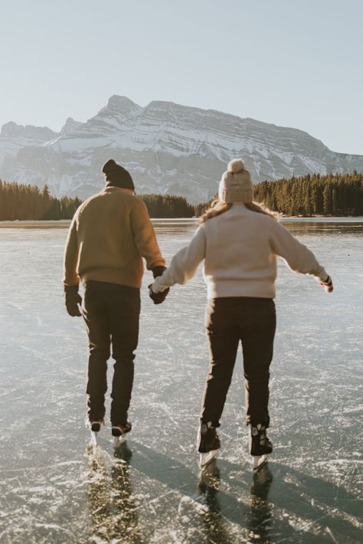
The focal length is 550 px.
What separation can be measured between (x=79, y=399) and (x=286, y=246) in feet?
8.12

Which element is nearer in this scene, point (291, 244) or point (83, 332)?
point (291, 244)

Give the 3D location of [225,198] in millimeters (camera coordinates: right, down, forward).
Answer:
(283, -471, 3518)

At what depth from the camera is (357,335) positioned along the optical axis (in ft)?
23.4

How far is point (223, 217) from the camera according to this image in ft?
11.3

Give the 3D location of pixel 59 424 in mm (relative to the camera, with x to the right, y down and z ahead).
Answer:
(-963, 1199, 4309)

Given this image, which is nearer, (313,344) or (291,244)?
(291,244)

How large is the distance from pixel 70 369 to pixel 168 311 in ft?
12.2

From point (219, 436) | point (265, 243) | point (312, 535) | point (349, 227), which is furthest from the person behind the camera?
point (349, 227)

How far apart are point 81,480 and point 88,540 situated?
0.66 meters

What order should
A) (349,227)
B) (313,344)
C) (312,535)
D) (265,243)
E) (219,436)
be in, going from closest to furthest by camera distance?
(312,535), (265,243), (219,436), (313,344), (349,227)

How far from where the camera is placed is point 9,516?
2.98 metres

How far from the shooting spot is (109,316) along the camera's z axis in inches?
154

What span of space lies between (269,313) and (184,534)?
138 centimetres

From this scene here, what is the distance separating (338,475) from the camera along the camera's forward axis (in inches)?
136

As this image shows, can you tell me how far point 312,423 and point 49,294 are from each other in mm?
7794

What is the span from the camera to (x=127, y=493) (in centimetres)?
322

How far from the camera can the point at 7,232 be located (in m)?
48.8

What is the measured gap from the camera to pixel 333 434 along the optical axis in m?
4.07

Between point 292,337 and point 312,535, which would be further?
point 292,337

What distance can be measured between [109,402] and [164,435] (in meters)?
1.01

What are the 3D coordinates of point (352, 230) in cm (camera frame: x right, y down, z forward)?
(1336, -326, 4266)

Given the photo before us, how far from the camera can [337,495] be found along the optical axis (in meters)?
3.20
